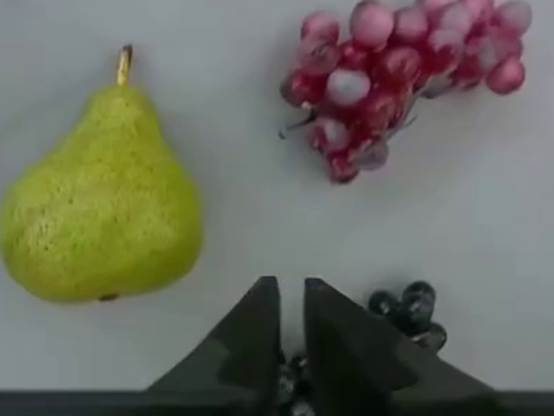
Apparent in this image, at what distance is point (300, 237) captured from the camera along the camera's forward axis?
247 millimetres

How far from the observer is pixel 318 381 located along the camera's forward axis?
89 millimetres

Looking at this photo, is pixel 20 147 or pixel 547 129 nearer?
pixel 20 147

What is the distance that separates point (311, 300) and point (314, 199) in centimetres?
15.3

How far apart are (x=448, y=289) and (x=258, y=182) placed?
0.443ft

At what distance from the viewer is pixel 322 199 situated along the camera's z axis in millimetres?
246

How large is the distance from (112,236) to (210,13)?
12.1cm

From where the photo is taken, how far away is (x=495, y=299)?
28.7cm

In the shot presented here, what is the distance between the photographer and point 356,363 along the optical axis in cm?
6.7

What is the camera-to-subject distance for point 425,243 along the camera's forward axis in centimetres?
26.7

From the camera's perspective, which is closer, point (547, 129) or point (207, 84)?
point (207, 84)

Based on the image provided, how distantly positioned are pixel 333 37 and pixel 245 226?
0.10 meters

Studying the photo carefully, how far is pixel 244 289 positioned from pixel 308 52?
0.412 feet

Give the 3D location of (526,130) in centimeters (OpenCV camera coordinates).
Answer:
(14.3, -4.4, 26.8)

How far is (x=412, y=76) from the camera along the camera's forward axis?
0.20 m

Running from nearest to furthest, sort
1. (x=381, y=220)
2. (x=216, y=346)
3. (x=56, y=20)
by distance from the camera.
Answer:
1. (x=216, y=346)
2. (x=56, y=20)
3. (x=381, y=220)

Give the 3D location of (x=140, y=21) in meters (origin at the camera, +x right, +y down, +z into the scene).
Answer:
(-0.063, -0.086, 0.208)

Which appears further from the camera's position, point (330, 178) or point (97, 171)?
point (330, 178)

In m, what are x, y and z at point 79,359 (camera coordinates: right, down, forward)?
(-0.104, 0.079, 0.230)

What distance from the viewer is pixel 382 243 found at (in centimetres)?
26.0

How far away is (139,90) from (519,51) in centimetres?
18.8

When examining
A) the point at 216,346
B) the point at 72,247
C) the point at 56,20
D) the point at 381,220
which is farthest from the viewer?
the point at 381,220

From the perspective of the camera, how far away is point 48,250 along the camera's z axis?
151 millimetres
